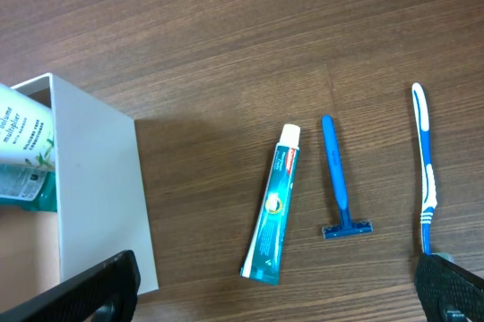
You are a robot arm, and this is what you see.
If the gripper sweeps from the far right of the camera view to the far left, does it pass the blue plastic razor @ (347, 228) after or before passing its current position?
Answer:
Before
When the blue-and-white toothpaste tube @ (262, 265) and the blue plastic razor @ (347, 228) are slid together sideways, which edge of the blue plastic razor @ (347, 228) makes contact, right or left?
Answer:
Left
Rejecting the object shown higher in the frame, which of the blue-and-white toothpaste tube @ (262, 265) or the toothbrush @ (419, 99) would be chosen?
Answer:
The blue-and-white toothpaste tube
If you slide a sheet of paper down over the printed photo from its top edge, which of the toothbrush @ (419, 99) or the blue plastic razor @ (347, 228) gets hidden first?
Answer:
The toothbrush
